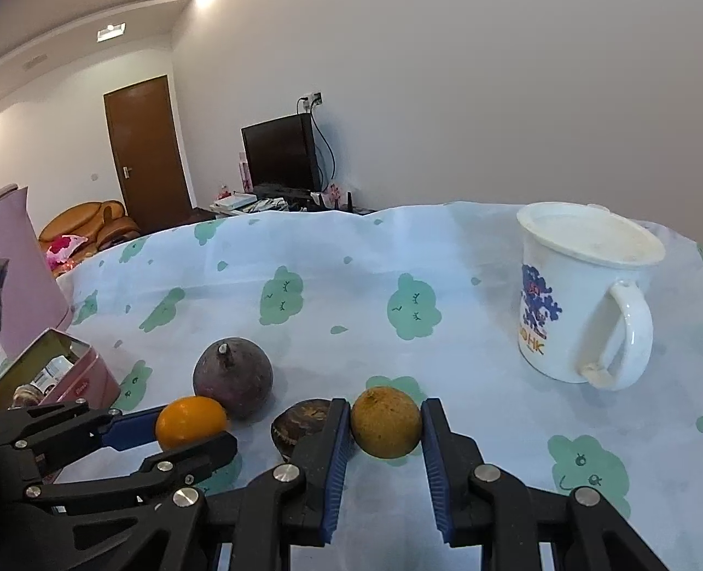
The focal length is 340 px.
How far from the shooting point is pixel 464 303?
10.40 inches

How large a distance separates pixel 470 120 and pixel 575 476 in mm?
1225

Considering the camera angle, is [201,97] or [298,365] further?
[201,97]

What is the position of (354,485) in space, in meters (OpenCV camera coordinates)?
(0.000, 0.098, 0.145)

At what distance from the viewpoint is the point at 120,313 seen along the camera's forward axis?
349 millimetres

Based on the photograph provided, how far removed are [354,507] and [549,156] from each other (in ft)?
3.742

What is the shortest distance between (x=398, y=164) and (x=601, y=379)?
1398mm

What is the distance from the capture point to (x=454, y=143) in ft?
3.823

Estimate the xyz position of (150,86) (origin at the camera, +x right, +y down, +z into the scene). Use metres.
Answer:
(-2.563, -2.560, 3.126)

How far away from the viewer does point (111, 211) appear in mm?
2940

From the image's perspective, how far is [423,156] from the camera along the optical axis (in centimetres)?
129.6

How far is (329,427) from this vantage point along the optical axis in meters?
0.097

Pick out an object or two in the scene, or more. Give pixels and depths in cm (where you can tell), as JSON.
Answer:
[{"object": "brownish-yellow fruit", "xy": [385, 421], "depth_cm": 10.2}, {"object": "pink kettle", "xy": [6, 268]}, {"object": "white mug", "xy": [578, 306], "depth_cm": 15.0}]

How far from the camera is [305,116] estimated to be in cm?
154.9

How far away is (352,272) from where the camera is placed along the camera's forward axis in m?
0.301

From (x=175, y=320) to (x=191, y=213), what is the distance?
4.200m

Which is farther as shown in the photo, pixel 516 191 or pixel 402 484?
pixel 516 191

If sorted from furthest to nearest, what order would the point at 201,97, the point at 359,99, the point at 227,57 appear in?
1. the point at 201,97
2. the point at 227,57
3. the point at 359,99
